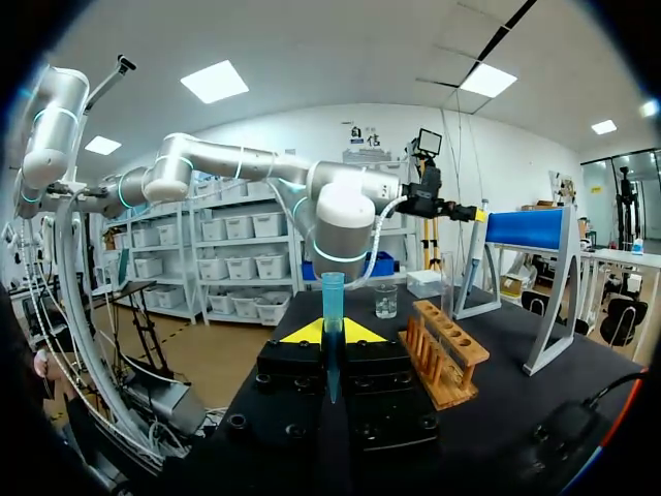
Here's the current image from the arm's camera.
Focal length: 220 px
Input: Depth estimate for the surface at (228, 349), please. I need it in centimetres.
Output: 161.0
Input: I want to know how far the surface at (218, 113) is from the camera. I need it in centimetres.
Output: 219.6
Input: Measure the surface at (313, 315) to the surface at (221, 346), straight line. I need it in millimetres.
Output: 1598
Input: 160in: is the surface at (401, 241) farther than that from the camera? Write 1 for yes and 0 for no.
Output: 0
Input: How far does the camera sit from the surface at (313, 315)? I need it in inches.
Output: 24.6
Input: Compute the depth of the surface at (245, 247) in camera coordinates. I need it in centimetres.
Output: 251.9
